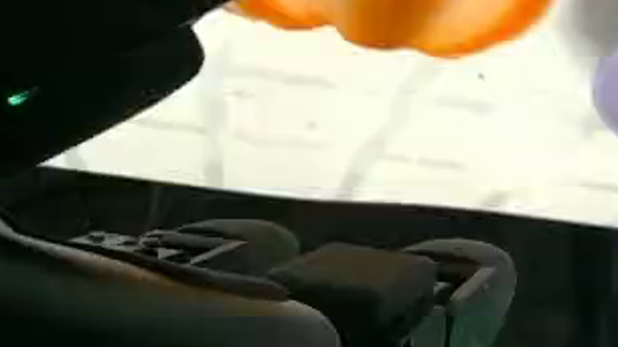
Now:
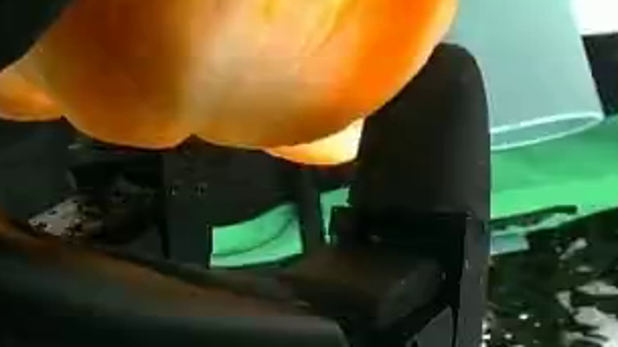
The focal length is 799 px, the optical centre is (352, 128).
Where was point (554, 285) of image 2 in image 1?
out of view
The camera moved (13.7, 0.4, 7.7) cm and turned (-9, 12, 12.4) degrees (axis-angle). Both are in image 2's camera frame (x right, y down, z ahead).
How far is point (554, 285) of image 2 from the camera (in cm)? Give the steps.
Match in image 1: out of view, so can't triangulate
Depth ≈ 420.6 cm
